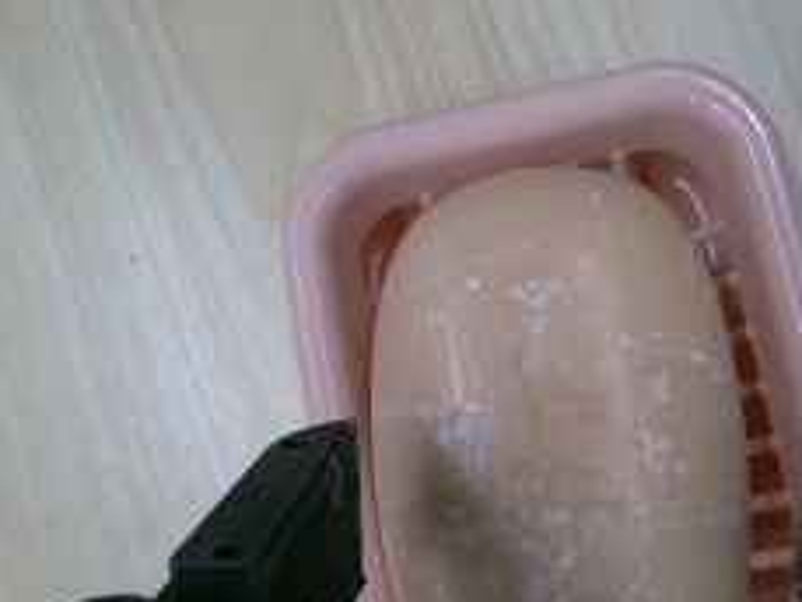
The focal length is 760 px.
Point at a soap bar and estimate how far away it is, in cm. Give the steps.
Location: (562, 488)
Endpoints: (377, 470), (744, 444)
Size in the image = sqrt((744 - 377)^2 + (470 - 444)^2) = 368 px
Physical size: about 5.6 cm
Distance from the camera = focal length * physical size / size in the image = 760 * 5.6 / 368 = 11.6 cm
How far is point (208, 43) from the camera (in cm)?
16.8
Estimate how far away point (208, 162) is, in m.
0.165
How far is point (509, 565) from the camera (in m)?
0.111
